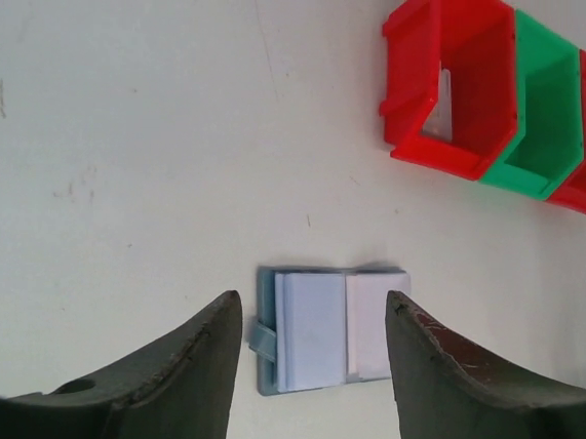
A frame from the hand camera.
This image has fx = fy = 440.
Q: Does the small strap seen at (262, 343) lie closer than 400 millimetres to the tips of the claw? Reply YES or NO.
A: YES
